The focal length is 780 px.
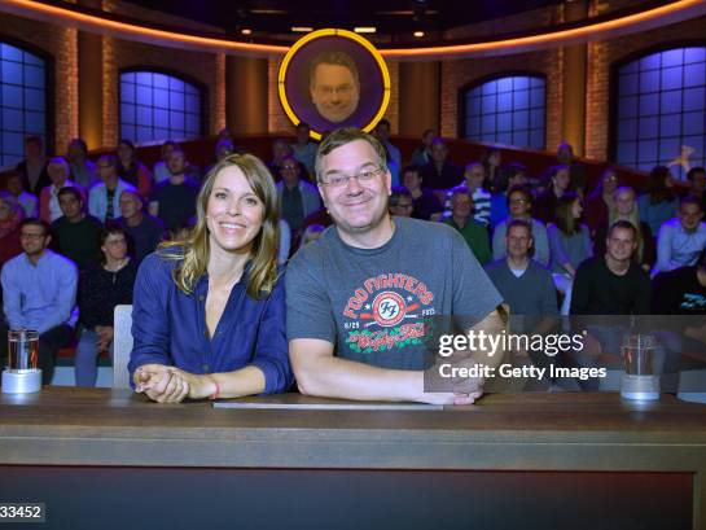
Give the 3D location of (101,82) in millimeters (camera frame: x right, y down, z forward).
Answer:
(-3517, -2556, 10981)

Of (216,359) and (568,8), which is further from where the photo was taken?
(568,8)

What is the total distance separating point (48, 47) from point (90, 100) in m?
0.86

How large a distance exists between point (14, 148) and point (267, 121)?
3718 mm

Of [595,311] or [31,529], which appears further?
[595,311]

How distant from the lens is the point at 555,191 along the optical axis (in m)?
6.64

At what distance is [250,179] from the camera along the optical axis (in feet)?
6.09

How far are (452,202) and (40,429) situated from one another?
4.58 meters

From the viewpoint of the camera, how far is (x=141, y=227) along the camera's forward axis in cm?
530

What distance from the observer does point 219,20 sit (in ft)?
37.9

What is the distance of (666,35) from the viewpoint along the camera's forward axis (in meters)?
10.2

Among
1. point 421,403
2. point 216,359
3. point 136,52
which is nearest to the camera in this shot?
point 421,403

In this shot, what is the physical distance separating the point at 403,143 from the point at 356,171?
7916 mm

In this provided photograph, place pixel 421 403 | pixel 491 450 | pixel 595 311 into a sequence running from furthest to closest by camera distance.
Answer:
pixel 595 311
pixel 421 403
pixel 491 450

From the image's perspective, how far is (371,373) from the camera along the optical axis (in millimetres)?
1575

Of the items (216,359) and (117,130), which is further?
(117,130)

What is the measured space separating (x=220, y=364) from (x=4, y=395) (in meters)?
0.47

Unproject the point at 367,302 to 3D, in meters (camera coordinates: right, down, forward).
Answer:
(0.03, 0.09, 1.80)

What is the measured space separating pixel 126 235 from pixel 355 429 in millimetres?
3402

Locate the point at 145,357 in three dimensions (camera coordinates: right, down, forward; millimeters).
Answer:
(-476, 211, 1800)

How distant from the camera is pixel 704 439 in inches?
50.0

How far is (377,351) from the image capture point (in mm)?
1805

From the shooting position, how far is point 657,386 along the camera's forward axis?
160cm
